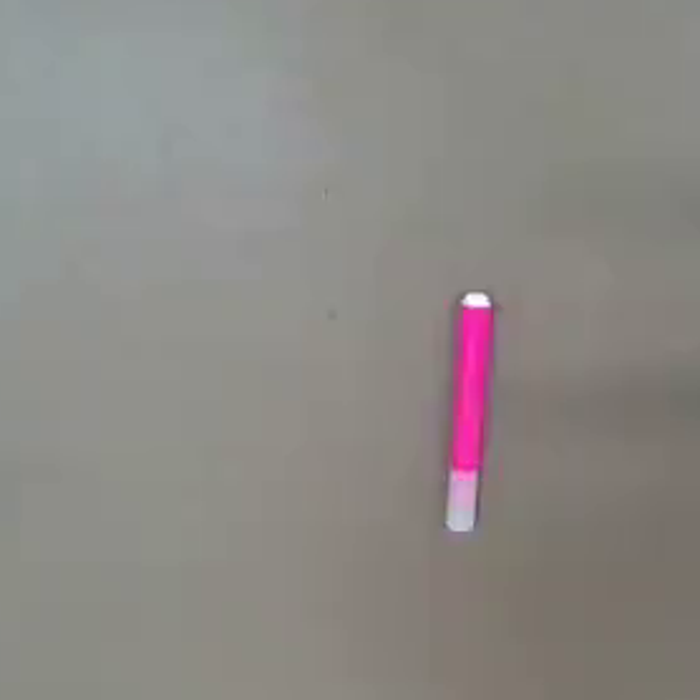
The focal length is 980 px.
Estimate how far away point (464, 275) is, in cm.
51.8
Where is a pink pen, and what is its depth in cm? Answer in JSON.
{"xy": [469, 409], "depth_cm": 53.2}
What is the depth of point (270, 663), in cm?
58.6
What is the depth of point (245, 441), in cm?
54.4
